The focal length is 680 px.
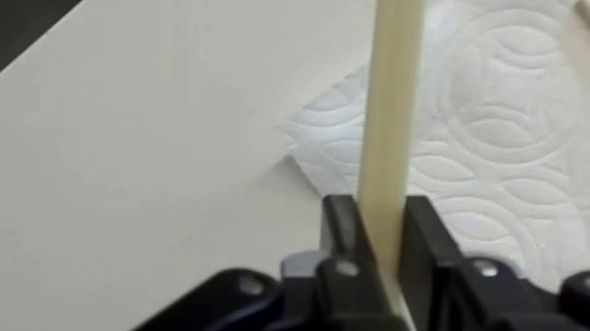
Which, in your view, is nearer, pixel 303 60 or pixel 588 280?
pixel 588 280

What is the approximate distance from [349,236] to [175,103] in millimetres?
155

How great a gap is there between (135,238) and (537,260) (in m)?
0.17

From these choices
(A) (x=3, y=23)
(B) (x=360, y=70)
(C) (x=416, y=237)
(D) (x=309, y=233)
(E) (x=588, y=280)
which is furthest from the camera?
(A) (x=3, y=23)

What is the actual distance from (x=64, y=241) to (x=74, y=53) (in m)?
0.08

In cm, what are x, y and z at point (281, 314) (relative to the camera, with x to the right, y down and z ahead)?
(-0.3, 2.7, 12.1)

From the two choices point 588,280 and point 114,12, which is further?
point 114,12

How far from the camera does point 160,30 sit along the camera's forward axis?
0.911ft

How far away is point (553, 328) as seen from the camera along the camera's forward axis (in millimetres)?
104

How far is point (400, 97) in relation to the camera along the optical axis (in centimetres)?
15.5

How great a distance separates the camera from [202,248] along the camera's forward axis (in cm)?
29.0

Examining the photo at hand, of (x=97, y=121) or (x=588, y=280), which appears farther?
(x=97, y=121)

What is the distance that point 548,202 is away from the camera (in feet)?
0.90

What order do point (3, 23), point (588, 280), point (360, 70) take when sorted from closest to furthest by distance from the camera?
point (588, 280) → point (360, 70) → point (3, 23)

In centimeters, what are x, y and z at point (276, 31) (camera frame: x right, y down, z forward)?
(-0.8, -5.4, 27.4)

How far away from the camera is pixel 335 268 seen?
129 millimetres

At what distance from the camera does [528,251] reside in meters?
0.28

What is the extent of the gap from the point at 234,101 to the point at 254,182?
0.04 m

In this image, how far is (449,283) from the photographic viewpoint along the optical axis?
0.431 feet

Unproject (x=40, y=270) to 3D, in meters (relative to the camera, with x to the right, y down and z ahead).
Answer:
(-0.115, 0.048, 0.298)

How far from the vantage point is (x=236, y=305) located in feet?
0.37

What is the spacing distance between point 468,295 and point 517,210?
162 millimetres

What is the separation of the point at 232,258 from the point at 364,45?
0.343 ft
